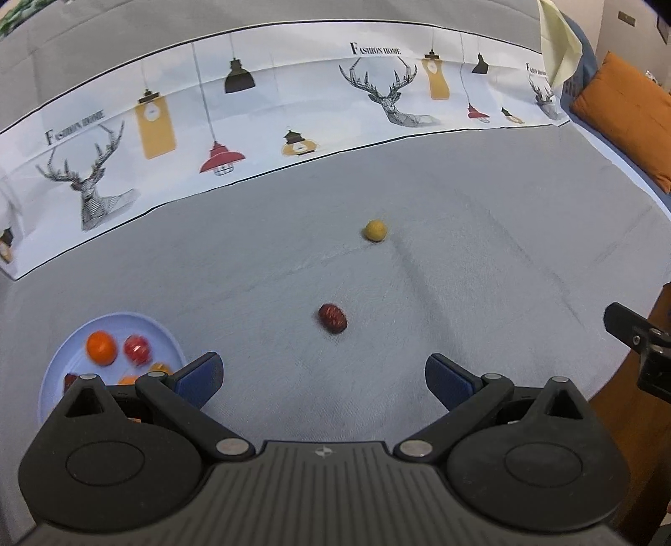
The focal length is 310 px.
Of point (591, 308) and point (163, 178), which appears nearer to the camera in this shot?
point (591, 308)

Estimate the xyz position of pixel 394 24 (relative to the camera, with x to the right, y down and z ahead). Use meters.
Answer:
(0.145, -0.549, 0.493)

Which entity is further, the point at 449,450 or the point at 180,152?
the point at 180,152

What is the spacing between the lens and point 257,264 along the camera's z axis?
1.172 feet

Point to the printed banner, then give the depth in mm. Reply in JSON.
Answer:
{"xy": [293, 105], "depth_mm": 522}

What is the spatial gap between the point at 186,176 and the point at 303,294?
0.32m

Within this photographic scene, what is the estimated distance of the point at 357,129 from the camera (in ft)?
1.79

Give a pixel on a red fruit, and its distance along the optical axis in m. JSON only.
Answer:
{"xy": [136, 348], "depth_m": 0.261}

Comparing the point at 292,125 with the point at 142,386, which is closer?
the point at 142,386

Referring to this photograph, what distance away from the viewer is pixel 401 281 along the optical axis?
340mm

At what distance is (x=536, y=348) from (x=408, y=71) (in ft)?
2.00

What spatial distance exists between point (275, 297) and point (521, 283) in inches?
11.67

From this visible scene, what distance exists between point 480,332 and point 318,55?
55.3 centimetres

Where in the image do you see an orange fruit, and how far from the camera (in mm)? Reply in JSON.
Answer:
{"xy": [100, 347], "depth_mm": 257}

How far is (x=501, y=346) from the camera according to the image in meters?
0.28

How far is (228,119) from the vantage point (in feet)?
1.61

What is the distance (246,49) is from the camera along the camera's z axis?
1.432 feet

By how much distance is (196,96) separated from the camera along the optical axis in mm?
451

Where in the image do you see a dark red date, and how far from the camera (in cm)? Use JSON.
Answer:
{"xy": [333, 317], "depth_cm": 29.8}

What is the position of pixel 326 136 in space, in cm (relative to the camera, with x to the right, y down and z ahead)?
(-0.1, -26.1, 52.8)

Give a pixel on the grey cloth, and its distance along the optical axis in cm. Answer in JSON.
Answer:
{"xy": [461, 251], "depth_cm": 36.5}

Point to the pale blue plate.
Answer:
[63, 357]

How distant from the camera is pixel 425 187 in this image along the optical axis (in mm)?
447
